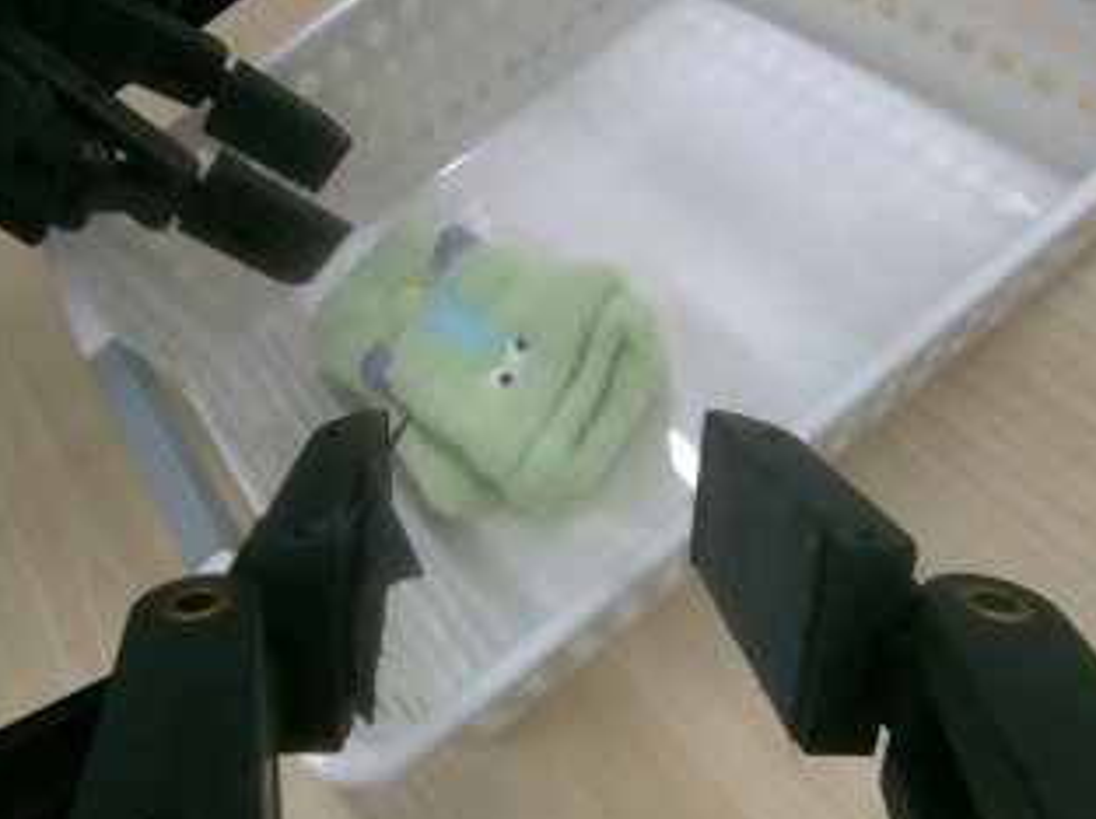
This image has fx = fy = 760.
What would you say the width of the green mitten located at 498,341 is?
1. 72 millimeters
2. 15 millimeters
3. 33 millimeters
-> 1. 72 millimeters
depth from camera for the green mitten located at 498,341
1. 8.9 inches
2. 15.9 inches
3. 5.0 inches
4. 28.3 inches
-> 1. 8.9 inches
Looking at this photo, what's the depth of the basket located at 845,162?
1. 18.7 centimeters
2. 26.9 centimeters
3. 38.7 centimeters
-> 2. 26.9 centimeters
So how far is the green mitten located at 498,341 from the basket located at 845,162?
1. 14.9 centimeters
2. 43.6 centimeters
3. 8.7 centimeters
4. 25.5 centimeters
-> 1. 14.9 centimeters
